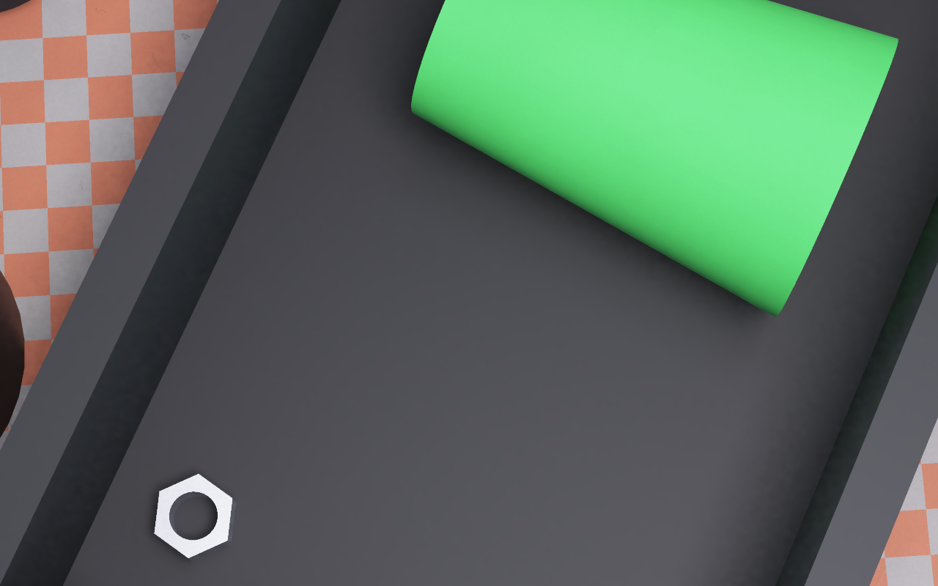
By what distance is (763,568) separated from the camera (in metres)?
0.625

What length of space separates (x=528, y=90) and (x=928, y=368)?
11.9 cm

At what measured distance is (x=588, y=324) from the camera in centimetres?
63.8

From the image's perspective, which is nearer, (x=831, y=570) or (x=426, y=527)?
(x=831, y=570)

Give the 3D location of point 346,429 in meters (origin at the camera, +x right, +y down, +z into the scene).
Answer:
(-0.033, 0.037, 0.633)

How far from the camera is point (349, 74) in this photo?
65.3 centimetres

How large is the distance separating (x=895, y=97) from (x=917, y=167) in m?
0.021

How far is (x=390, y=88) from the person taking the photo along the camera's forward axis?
2.138 ft

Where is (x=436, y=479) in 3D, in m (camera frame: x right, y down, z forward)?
(-0.009, 0.050, 0.630)

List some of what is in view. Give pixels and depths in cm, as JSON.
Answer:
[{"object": "cup", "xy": [667, 119], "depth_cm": 57.7}]

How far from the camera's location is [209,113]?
576 millimetres

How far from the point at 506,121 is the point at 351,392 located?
9.1cm

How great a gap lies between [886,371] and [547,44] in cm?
11.6

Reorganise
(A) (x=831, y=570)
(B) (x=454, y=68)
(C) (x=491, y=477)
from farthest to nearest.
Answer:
(C) (x=491, y=477) → (B) (x=454, y=68) → (A) (x=831, y=570)

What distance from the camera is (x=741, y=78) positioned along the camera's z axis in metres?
0.576

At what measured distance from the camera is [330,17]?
0.652 meters

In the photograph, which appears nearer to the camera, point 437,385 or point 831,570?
point 831,570

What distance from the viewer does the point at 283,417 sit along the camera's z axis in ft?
2.077
